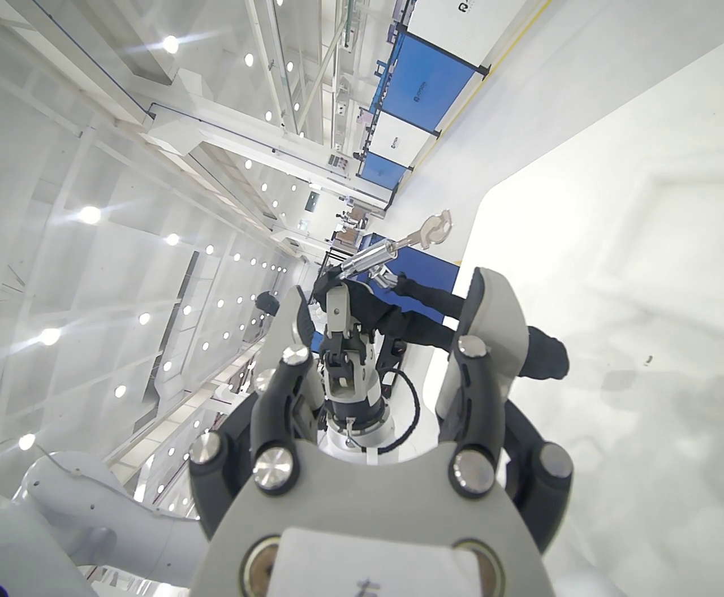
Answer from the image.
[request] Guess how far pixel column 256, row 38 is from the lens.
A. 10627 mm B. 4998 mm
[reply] B
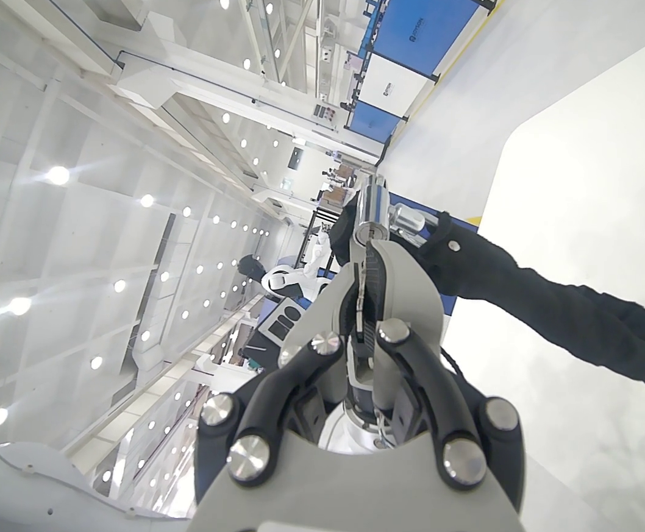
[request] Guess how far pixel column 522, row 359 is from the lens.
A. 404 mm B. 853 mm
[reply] A
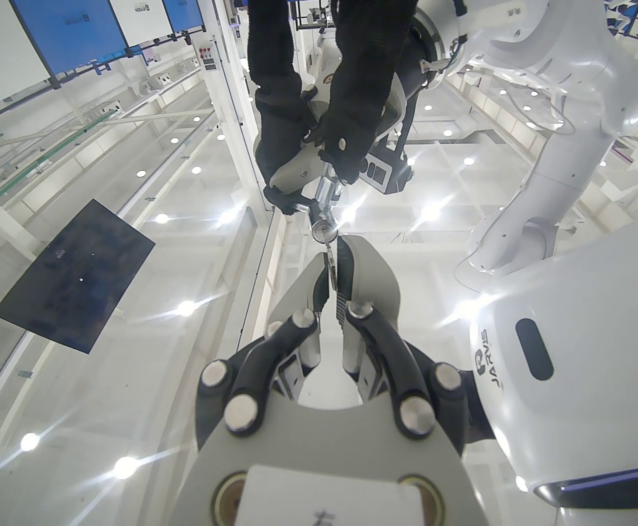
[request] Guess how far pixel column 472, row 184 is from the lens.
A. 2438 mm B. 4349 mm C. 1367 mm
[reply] B
